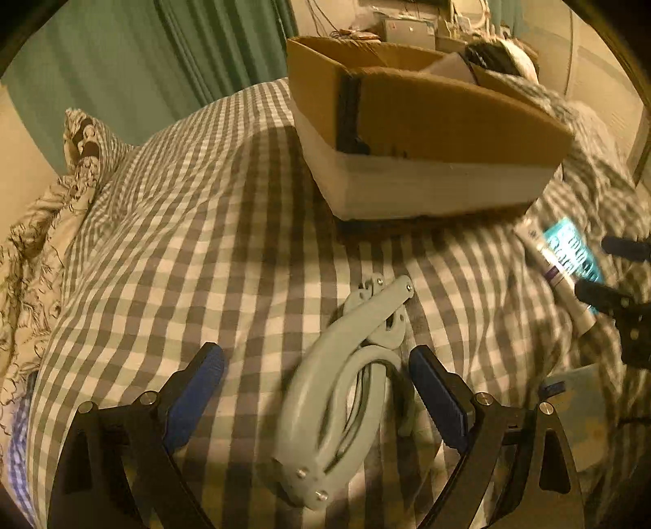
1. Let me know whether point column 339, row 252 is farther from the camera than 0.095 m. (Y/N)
Y
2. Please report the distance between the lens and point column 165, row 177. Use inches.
10.8 in
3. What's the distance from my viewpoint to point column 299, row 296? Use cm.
12.8 cm
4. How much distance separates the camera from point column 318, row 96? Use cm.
10.0 cm
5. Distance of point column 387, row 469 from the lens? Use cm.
8.2 cm
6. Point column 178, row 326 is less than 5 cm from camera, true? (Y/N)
N
